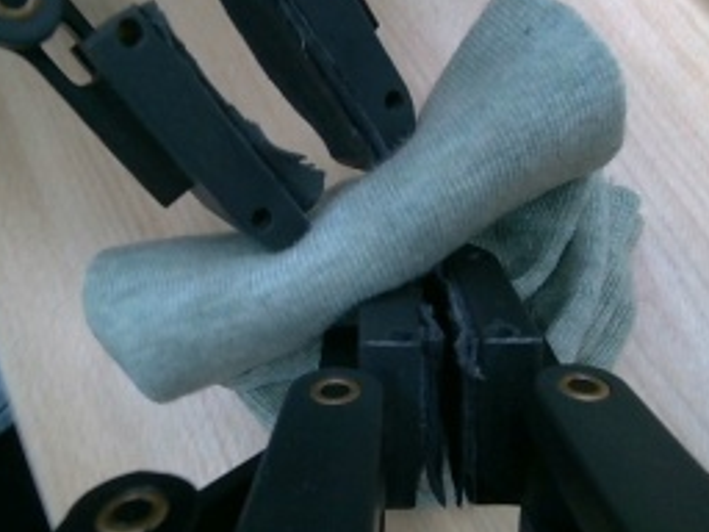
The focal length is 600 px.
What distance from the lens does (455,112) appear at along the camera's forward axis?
0.072 metres

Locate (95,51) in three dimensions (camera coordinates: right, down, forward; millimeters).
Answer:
(-30, -25, 70)

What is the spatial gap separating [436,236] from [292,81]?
0.133 feet

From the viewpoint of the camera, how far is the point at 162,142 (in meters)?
0.076

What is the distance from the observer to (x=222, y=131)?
0.077m

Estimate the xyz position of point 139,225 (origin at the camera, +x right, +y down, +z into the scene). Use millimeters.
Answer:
(-48, -9, 136)

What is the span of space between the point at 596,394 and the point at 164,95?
0.060 meters

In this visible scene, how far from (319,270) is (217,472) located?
6.2cm

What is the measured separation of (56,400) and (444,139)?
10.0cm

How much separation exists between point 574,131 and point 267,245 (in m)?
0.041

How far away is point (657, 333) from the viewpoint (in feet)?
0.378

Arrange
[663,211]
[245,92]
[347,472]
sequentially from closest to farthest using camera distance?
[347,472]
[663,211]
[245,92]

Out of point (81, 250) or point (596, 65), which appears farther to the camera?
point (81, 250)

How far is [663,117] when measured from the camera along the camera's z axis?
0.128m

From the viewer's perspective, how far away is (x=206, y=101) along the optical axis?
7.6 cm

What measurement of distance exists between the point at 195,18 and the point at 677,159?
0.118 metres

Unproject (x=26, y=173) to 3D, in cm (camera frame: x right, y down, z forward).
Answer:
(-7.8, -2.2, 14.3)

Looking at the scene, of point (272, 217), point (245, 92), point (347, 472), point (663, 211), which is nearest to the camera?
point (347, 472)

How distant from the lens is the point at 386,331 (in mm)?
72

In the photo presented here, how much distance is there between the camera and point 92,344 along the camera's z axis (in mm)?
129

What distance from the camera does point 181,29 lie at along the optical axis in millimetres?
150

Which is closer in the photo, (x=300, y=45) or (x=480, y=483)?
(x=480, y=483)

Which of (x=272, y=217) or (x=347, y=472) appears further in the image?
(x=272, y=217)
